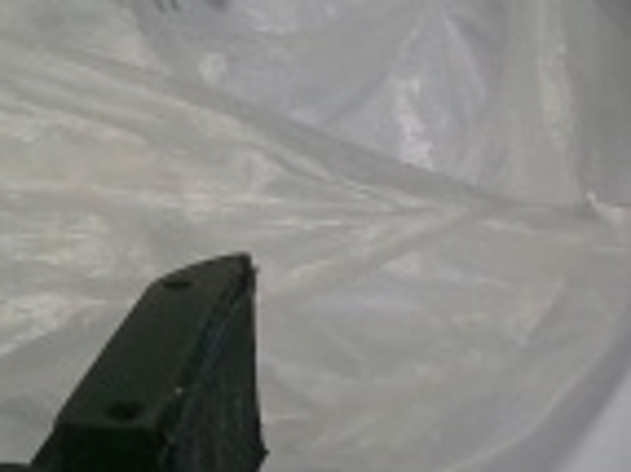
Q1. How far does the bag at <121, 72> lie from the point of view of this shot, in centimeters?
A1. Approx. 13.4 centimetres

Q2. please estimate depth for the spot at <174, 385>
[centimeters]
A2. Approx. 7.8 centimetres

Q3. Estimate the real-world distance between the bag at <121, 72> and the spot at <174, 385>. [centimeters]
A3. Approx. 6.8 centimetres

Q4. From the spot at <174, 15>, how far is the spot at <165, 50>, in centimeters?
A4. Approx. 1.5 centimetres

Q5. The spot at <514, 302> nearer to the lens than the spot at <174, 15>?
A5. Yes

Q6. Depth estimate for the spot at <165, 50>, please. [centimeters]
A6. Approx. 20.9 centimetres

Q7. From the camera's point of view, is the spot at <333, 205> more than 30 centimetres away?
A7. No

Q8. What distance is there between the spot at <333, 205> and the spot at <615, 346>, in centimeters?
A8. Approx. 10.7 centimetres

